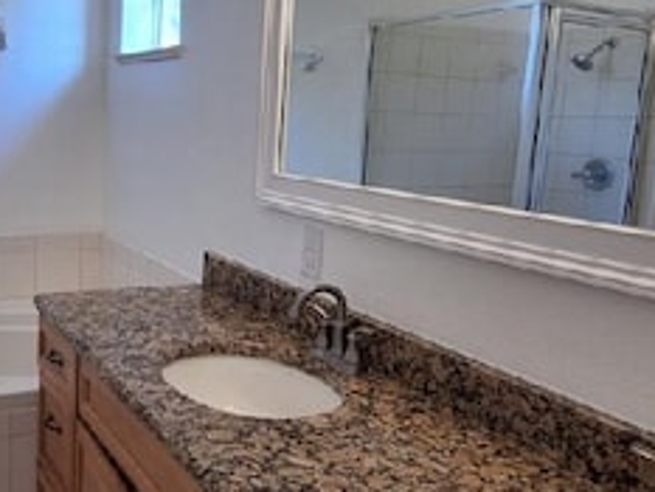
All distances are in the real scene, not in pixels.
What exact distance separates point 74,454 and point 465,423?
0.87m

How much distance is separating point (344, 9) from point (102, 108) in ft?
4.98

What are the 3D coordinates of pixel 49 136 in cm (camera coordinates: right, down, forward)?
(-115, -45, 263)

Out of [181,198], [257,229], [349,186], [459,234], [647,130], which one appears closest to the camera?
[647,130]

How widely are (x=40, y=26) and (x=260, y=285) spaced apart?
1.52 metres

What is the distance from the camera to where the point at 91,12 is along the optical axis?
102 inches

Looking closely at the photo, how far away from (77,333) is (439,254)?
79 cm

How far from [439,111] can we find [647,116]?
42 centimetres

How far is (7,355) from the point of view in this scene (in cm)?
255

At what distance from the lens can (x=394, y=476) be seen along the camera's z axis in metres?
1.10

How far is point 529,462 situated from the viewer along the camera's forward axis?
1201mm

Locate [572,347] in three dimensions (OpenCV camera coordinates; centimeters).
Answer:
(34, 14, 120)

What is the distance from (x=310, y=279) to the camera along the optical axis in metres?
1.70

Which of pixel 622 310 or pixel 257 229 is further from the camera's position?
pixel 257 229

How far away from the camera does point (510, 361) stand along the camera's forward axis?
129cm

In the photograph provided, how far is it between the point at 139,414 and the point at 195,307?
61 centimetres

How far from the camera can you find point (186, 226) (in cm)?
221

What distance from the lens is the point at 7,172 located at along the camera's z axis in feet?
8.46

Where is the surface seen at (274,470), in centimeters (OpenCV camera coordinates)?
(-9, 31, 106)

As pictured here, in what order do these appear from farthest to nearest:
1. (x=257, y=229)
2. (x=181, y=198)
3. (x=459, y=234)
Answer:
(x=181, y=198) → (x=257, y=229) → (x=459, y=234)

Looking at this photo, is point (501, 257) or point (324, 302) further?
point (324, 302)

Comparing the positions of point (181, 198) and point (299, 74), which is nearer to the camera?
point (299, 74)

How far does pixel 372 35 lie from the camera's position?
1.54 m
